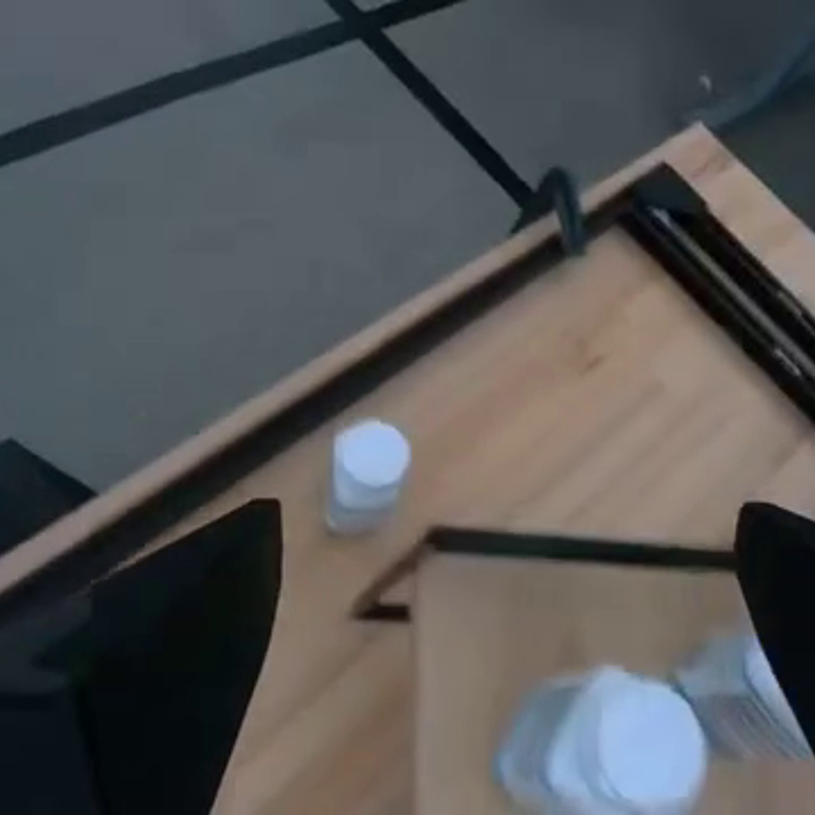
<question>Is it wrong to say the white cap at x=370, y=449 isn't to the left of the white bottle at x=601, y=757?</question>
<answer>yes</answer>
<question>If the two objects switched spots, which would shift left in the camera's view, the white bottle at x=601, y=757 or the white cap at x=370, y=449?</question>
<answer>the white bottle</answer>
<question>In a depth visualization where nearer surfaces are drawn brighter, which would appear darker, the white cap at x=370, y=449 or the white bottle at x=601, y=757?</question>
<answer>the white cap</answer>
